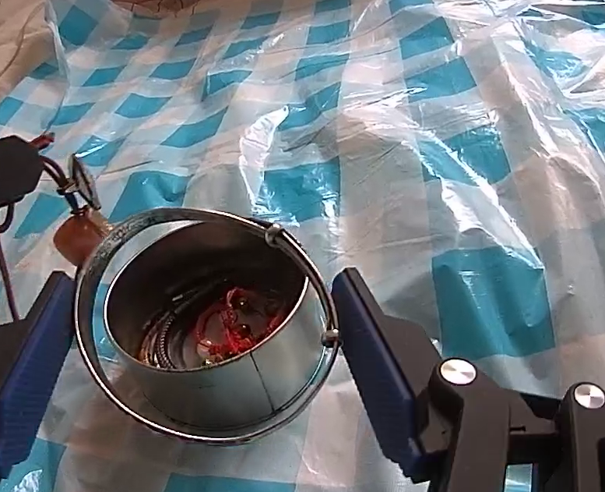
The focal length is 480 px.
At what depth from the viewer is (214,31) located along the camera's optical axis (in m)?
0.678

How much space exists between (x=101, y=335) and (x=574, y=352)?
239 millimetres

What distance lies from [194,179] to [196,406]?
19.1 centimetres

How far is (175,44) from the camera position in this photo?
2.224 ft

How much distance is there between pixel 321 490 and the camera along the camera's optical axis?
0.171 meters

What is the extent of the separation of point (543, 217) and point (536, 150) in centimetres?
4.9

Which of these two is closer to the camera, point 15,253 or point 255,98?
point 15,253

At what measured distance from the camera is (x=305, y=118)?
381 millimetres

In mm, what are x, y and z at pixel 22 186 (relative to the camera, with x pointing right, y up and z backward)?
(-81, 15, -121)

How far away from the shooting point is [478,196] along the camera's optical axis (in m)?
0.249

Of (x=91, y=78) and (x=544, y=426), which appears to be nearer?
(x=544, y=426)

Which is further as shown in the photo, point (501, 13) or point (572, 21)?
point (501, 13)

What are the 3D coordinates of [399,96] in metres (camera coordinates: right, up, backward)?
(0.079, 0.114, -0.361)

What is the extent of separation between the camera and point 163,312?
24.4cm

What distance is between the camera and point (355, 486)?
0.555 feet

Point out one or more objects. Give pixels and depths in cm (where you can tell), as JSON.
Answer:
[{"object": "shiny round metal tin", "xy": [224, 340], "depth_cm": 22.6}, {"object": "thin brown cord necklace", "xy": [8, 285]}]

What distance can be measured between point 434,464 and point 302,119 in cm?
34.0

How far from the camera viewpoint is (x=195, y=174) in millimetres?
346
